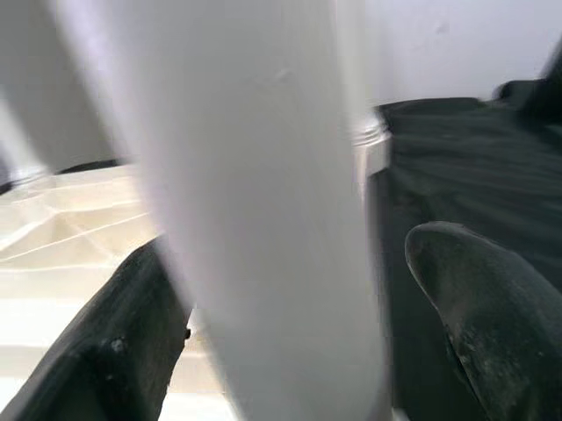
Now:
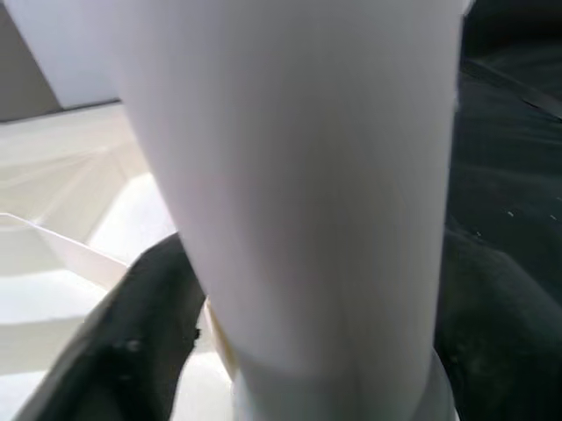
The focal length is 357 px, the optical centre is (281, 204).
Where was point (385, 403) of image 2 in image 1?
out of view
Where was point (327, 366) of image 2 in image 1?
out of view
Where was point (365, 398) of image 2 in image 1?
out of view
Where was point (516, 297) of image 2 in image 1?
on the gripper
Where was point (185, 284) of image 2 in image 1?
on the gripper
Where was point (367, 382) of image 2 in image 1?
out of view
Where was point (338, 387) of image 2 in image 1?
out of view
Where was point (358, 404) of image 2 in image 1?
out of view
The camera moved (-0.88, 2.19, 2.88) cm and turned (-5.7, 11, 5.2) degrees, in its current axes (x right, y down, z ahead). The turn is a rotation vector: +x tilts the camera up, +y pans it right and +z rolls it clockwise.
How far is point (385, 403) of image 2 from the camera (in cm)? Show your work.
Same point in image 1: out of view, so can't triangulate
Estimated depth ≈ 6.2 cm
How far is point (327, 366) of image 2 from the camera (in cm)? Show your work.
Same point in image 1: out of view, so can't triangulate
Estimated depth ≈ 5.8 cm
